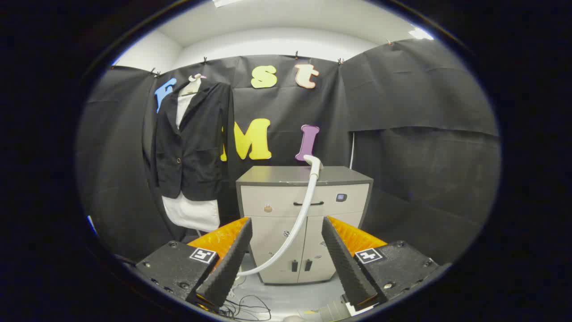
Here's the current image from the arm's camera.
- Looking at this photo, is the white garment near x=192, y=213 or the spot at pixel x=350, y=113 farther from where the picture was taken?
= spot at pixel x=350, y=113
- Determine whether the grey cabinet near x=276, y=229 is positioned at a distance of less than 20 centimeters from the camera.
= no
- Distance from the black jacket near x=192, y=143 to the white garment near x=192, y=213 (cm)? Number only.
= 34.7
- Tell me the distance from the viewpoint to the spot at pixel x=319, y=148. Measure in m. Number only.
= 1.058
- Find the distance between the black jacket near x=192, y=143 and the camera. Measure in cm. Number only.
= 49.6
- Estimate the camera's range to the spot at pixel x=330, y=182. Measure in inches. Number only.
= 19.2
